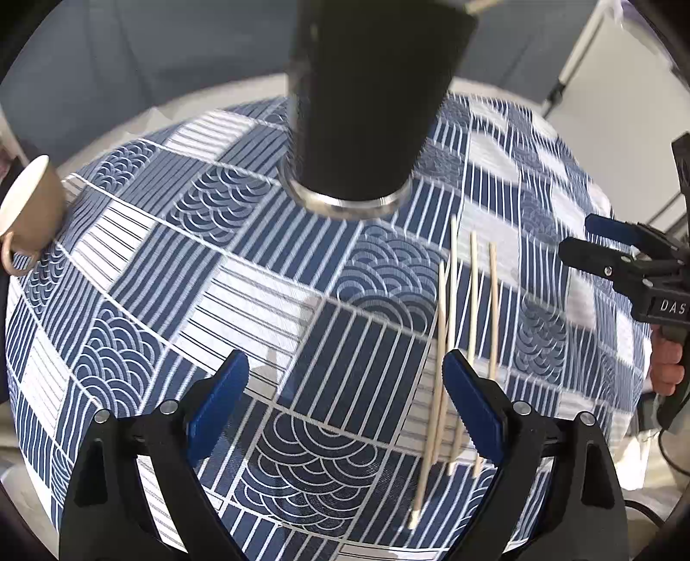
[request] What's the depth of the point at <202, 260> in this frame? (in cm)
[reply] The depth is 16.6 centimeters.
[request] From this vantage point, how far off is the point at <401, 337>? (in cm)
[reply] Close to 16.6 centimeters.
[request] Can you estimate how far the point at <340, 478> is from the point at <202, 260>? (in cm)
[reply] Roughly 16.7 centimeters in a straight line.
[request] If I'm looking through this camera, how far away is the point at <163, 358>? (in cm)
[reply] Depth: 13.4 centimeters.
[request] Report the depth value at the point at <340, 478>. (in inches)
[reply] Around 4.9 inches.
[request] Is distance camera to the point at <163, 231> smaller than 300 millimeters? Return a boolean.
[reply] True
